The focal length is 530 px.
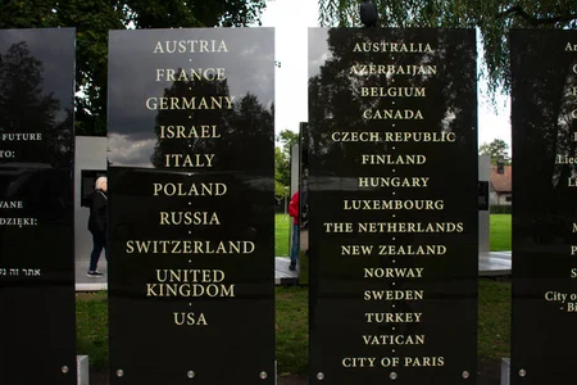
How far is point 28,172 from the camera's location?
347 centimetres

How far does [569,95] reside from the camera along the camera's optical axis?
3.37m

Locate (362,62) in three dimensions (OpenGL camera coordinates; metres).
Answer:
(0.47, 0.83, -3.38)

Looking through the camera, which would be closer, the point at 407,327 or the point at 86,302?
the point at 407,327

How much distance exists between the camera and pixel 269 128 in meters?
3.34

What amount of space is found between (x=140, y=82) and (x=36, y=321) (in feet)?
5.58

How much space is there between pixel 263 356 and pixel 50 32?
250 cm

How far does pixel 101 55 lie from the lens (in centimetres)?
1065

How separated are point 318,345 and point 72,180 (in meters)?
1.91

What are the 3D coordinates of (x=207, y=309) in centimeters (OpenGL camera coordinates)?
(-52, -75, -336)

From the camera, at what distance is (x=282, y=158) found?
64.6 metres

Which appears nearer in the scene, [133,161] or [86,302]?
[133,161]

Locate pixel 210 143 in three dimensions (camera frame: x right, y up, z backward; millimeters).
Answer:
(-493, 313, -3377)

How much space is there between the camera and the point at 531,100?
11.1ft

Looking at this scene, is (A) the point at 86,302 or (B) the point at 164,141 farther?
(A) the point at 86,302

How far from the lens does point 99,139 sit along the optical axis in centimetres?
1194

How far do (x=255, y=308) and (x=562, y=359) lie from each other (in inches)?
78.1

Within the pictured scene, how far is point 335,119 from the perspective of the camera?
3.36 meters

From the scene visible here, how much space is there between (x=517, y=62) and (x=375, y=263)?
1581 mm

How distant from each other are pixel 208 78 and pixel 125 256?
125 cm

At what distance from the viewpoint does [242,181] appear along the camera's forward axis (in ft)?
11.0
